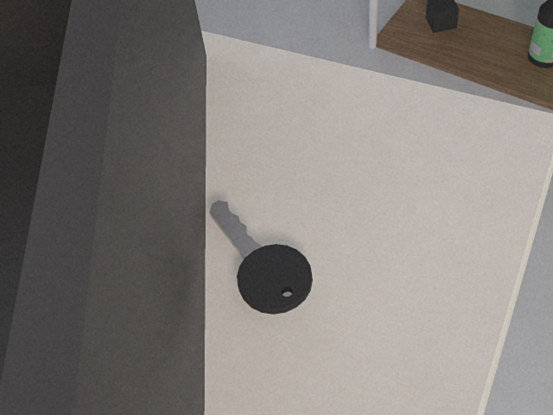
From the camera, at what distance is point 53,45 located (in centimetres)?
31.0

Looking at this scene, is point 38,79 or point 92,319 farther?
point 38,79

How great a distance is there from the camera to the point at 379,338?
9.53 inches

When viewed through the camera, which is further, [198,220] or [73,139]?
[198,220]

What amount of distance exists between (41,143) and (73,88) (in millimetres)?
164

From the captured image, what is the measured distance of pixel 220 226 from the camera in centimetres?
27.1

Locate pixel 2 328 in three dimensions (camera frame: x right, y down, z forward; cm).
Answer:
(-9.7, 4.3, 25.3)

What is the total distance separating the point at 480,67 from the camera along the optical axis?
4.899 feet

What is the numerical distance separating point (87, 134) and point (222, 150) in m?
0.156

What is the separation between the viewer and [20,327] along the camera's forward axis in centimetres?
11.8

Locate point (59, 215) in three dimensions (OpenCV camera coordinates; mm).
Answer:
(-40, 2, 132)

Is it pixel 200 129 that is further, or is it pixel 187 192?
pixel 200 129

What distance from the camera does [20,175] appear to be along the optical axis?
0.296 m

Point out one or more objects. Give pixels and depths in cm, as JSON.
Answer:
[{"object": "key", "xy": [264, 267], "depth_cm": 25.8}]

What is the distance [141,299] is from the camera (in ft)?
0.523

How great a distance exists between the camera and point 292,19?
1.660 meters

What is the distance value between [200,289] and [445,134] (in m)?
0.120
